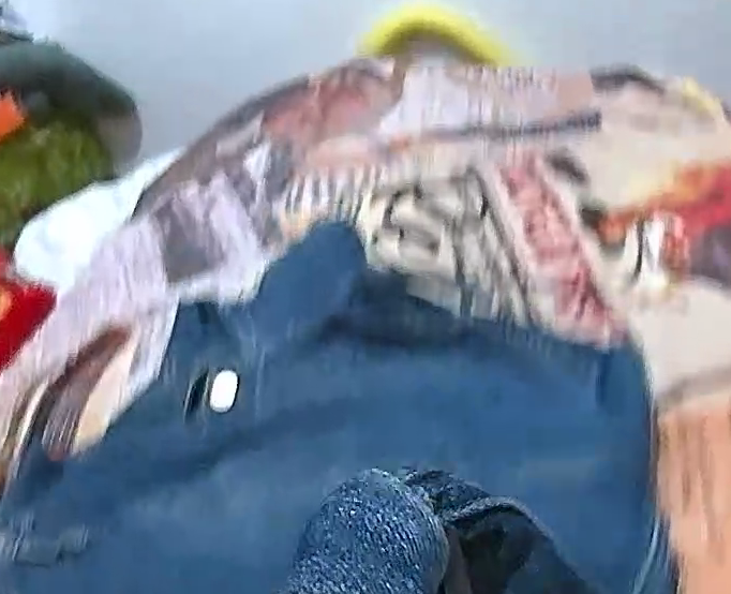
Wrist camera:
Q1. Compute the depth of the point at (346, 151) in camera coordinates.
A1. 74.4 cm.

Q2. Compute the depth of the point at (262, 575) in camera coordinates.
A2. 31.6 cm.

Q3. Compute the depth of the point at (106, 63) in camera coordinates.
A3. 175.9 cm.

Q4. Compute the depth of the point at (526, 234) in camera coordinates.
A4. 48.9 cm.

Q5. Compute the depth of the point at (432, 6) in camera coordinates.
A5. 146.1 cm.

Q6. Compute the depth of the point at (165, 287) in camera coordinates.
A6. 69.4 cm.

